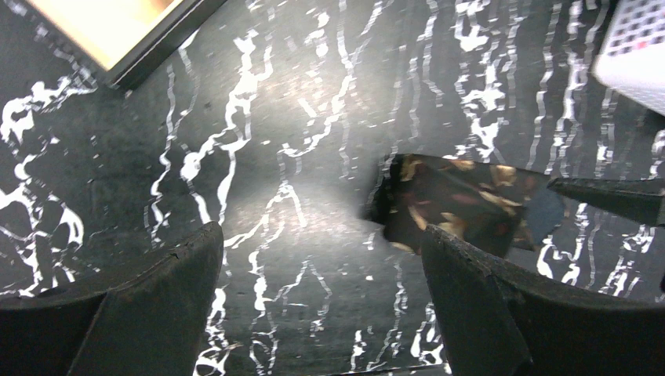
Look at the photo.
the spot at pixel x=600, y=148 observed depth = 36.4cm
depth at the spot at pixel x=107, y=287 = 7.7cm
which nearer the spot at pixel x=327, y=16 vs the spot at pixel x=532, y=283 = the spot at pixel x=532, y=283
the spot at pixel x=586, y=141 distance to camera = 35.6cm
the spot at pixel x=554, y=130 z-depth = 34.0cm
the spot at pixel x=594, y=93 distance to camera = 34.7cm
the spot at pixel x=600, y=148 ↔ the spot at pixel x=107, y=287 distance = 45.6cm
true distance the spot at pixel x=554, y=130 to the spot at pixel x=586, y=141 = 4.9cm
